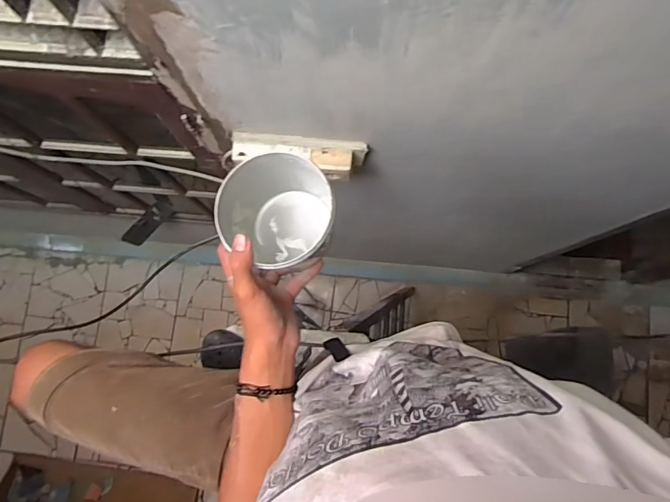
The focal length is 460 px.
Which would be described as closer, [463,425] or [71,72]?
[463,425]

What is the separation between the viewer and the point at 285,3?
0.590 m

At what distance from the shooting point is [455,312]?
276.0 centimetres

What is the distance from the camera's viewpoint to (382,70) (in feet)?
2.387

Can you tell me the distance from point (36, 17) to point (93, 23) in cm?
8.0

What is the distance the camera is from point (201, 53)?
727 millimetres

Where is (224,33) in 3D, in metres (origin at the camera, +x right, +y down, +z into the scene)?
(-0.161, -0.318, 0.668)

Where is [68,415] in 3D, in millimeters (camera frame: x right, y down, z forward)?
(-366, 226, 626)

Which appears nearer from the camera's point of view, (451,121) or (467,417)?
(467,417)

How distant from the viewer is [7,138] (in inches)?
45.30

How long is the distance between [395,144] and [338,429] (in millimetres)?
772

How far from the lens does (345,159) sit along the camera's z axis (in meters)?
1.004

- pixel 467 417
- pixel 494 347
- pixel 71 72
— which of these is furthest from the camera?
pixel 494 347

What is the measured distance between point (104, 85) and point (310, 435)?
82.8cm

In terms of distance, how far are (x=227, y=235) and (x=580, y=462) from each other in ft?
1.189

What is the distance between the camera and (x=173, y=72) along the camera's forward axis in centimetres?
79.2

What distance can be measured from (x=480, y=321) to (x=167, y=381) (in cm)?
237.5

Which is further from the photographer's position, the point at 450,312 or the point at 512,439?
the point at 450,312

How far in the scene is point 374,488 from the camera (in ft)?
0.865

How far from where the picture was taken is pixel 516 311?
2712 mm

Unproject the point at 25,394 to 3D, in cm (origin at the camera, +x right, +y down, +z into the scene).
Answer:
(-42.8, 19.8, 63.1)

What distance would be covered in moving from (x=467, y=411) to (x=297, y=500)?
12.4 centimetres

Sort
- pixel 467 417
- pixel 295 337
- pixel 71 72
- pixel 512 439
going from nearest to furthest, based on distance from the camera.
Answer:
pixel 512 439
pixel 467 417
pixel 295 337
pixel 71 72
